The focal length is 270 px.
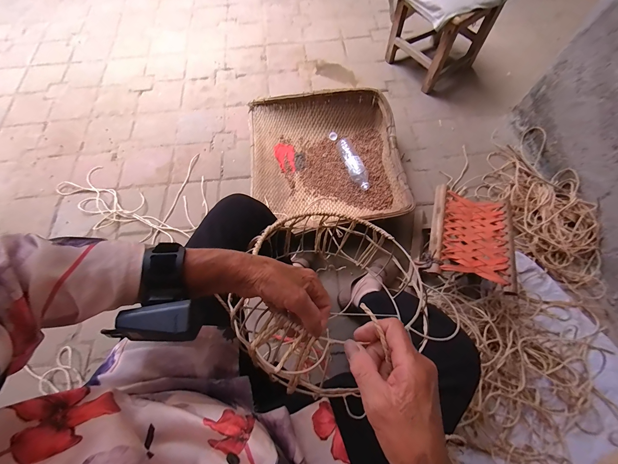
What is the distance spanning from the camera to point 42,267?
0.712 feet

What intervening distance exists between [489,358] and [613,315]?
0.529m

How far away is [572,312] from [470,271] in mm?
451

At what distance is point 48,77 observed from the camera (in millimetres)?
1384

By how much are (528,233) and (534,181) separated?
0.241 m

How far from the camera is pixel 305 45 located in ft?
4.736

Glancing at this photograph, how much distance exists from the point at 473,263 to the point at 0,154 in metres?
1.918

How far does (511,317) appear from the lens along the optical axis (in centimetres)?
82.2

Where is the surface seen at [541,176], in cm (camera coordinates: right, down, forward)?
(92.9, -22.2, 106.4)

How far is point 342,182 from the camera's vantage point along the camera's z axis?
1025 mm

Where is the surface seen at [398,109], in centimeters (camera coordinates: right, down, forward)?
(41.3, -56.9, 123.8)

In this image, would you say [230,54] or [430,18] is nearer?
[430,18]

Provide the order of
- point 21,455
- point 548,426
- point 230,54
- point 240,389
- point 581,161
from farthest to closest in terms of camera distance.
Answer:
1. point 230,54
2. point 581,161
3. point 548,426
4. point 240,389
5. point 21,455

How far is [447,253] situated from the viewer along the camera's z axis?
0.730 meters

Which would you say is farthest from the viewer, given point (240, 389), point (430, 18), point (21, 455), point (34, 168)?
point (34, 168)

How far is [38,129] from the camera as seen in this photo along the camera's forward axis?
122.4 centimetres

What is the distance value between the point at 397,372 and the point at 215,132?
1.219 meters

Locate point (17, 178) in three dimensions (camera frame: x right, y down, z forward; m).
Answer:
(-1.217, -0.224, 1.114)

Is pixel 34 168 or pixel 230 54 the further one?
pixel 230 54

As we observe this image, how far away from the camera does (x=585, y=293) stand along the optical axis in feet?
2.898

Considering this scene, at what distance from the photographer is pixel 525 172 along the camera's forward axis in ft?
3.503

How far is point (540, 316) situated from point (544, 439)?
33.1 cm
